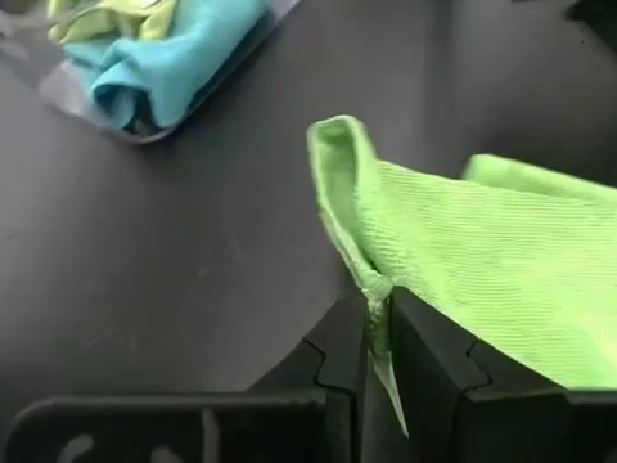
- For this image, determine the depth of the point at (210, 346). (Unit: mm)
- Maybe 237mm.
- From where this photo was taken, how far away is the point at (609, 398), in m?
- 0.033m.
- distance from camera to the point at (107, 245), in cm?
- That's 28.1cm.
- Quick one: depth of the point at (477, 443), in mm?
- The point at (477, 443) sits about 53mm away.
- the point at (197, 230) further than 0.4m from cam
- No.
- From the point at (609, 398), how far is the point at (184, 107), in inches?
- It's about 12.9in.
